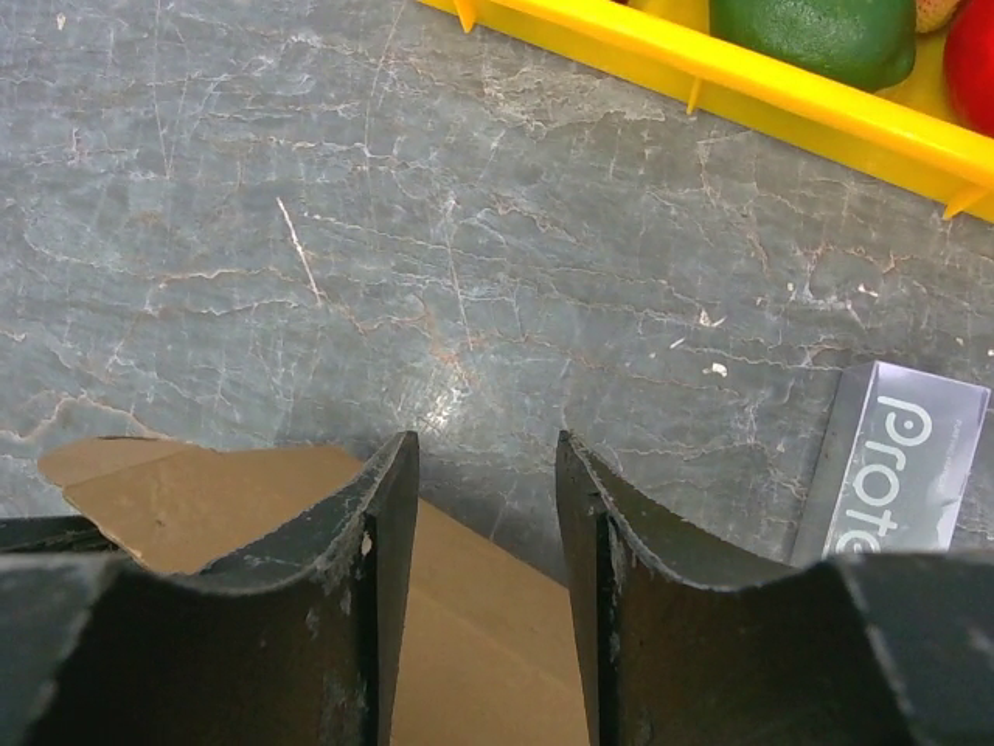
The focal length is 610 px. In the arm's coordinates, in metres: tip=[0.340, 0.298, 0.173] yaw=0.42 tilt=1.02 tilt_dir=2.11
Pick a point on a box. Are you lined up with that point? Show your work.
Box: at (898, 446)
Spot straight below the gripper: (548, 448)
Error right in the picture ≈ 0.144 m
Error up in the picture ≈ -0.002 m
Picture right, in the arm's axes = (cos(yaw), sin(yaw)) = (cos(0.42), sin(0.42)) = (0.913, 0.408)
Picture up, in the arm's axes = (-sin(yaw), cos(yaw)) = (-0.408, 0.913)
Move = error right * picture right + error up * picture up = 0.144 * (0.913, 0.408) + (-0.002) * (-0.408, 0.913) = (0.132, 0.057) m
Target = tip + move = (0.340, 0.298) + (0.132, 0.057) = (0.472, 0.355) m
Length of the move = sqrt(0.132^2 + 0.057^2) = 0.144 m
Lined up (within 0.02 m)? 0.144 >= 0.02, so no
